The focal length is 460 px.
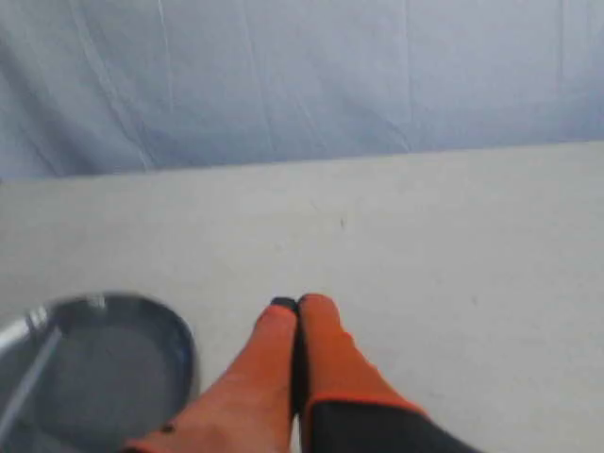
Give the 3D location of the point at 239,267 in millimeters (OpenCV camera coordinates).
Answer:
(-65, 64, 492)

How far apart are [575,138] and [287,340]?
0.76 m

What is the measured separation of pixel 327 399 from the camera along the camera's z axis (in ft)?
0.23

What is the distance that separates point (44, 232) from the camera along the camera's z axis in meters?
0.64

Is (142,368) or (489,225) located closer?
(142,368)

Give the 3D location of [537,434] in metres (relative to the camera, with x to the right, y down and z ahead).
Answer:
(0.145, 0.139, 0.287)

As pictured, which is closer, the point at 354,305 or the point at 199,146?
the point at 354,305

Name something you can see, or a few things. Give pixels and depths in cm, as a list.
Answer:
- plate [175, 354]: 39.2 cm
- stick [29, 383]: 39.3 cm

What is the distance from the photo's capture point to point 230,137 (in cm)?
83.7

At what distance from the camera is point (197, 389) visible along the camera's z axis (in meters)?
0.35

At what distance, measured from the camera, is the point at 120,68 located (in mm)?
810

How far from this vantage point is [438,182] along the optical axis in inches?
23.16

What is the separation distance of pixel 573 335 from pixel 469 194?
0.756 ft

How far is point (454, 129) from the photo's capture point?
29.37 inches

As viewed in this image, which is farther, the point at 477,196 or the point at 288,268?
the point at 477,196

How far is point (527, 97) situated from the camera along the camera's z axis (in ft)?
2.29

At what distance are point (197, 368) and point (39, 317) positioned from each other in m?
0.19
